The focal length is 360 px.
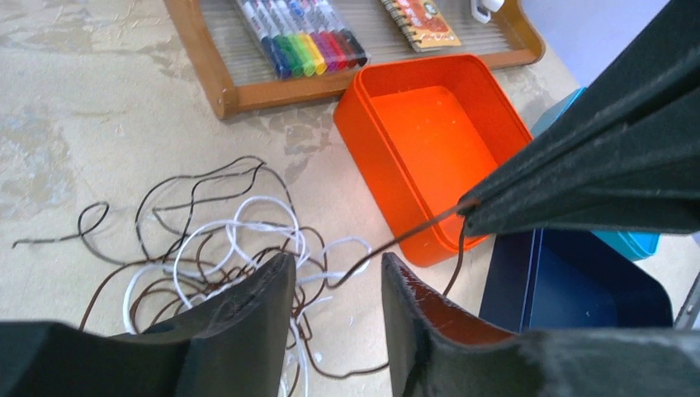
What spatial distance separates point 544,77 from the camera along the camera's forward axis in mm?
572

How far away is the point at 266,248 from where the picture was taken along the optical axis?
27.6 cm

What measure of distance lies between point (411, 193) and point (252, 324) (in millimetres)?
228

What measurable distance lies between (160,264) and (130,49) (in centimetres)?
18.7

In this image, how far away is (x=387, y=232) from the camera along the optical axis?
0.33m

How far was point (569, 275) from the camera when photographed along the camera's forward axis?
404mm

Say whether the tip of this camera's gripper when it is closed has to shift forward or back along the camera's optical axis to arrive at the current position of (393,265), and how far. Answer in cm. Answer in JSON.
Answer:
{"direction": "back", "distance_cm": 2.3}

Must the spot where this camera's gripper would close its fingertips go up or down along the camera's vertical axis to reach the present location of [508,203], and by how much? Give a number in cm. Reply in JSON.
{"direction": "up", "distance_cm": 2.4}

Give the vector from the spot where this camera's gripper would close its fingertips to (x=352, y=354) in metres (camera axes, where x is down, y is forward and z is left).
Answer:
(0.092, 0.124, -0.005)

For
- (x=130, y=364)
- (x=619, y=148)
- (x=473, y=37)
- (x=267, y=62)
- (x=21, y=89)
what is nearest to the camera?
(x=130, y=364)

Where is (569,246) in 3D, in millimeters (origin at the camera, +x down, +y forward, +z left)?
(50, 391, -237)

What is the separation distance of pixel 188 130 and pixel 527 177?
10.44 inches

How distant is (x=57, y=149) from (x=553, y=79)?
65.6 centimetres

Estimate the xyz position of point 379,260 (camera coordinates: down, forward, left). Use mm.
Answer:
(51, 314, -21)

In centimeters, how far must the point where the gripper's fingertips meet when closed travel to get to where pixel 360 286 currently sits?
15.6

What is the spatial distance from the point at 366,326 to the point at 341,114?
0.631ft

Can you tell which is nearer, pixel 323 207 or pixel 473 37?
pixel 323 207

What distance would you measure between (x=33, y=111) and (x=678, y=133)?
34.7 cm

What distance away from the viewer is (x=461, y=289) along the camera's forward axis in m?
0.34

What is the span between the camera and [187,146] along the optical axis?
28.3 centimetres

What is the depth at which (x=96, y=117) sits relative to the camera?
0.26m

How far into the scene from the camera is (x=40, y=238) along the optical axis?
0.22 metres

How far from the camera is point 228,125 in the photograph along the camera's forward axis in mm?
304

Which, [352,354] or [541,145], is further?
[352,354]

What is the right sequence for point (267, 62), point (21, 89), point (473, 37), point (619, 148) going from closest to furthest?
point (619, 148), point (21, 89), point (267, 62), point (473, 37)

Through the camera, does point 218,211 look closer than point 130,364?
No

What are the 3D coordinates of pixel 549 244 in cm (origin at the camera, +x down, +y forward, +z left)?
(4.8, 40.2, -22.1)
